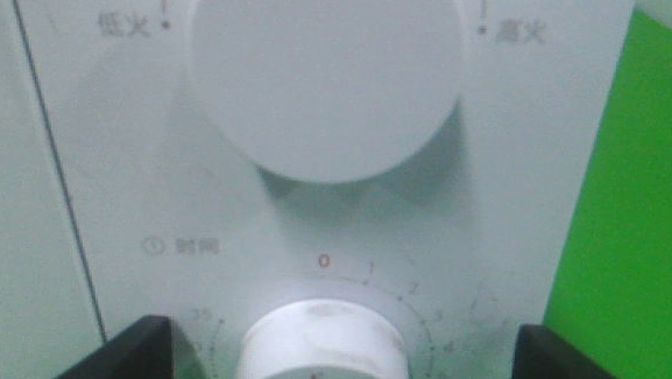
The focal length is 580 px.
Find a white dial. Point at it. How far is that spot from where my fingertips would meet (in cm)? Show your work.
Where the fingertips would meet: pixel (350, 360), depth ≈ 12.0 cm
White dial: pixel (326, 55), depth ≈ 7.5 cm
Ahead = object depth - fingertip depth = 7.5 - 12.0 = -4.5 cm
Right of the fingertips ≈ -0.3 cm
Down from the fingertips ≈ -5.1 cm
Total distance = √(ahead² + right² + down²) = √((-4.5)² + (-0.3)² + (-5.1)²) = 6.8 cm
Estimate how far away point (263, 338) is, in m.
0.114
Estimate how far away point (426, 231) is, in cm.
11.0
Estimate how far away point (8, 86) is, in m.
0.092
